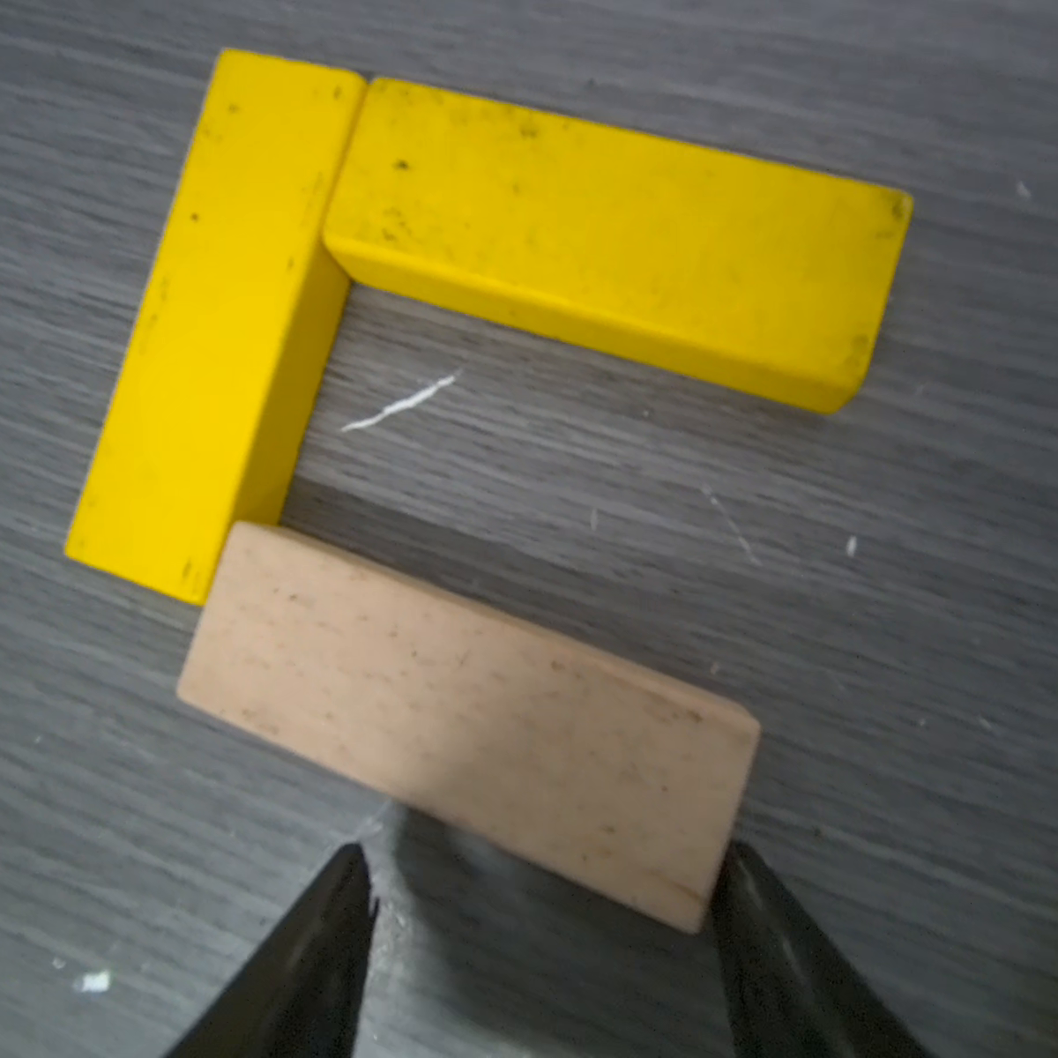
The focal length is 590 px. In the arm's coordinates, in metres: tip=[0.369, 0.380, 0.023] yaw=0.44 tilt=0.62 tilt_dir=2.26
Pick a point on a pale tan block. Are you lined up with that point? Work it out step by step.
Pale tan block: pixel (473, 713)
Spot straight below the gripper: (561, 871)
Offset right in the picture ≈ -0.012 m
Offset up in the picture ≈ 0.024 m
Picture right, in the arm's axes = (cos(yaw), sin(yaw)) = (cos(0.44), sin(0.44)) = (0.905, 0.426)
Picture up, in the arm's axes = (-sin(yaw), cos(yaw)) = (-0.426, 0.905)
Move = offset right · picture right + offset up · picture up = -0.012 · (0.905, 0.426) + 0.024 · (-0.426, 0.905) = (-0.021, 0.017) m
Goal = tip + move = (0.369, 0.380) + (-0.021, 0.017) = (0.348, 0.397) m
Distance to move = √((-0.021)² + 0.017²) = 0.027 m
Lined up (within 0.02 m)? 0.027 ≥ 0.02, so no
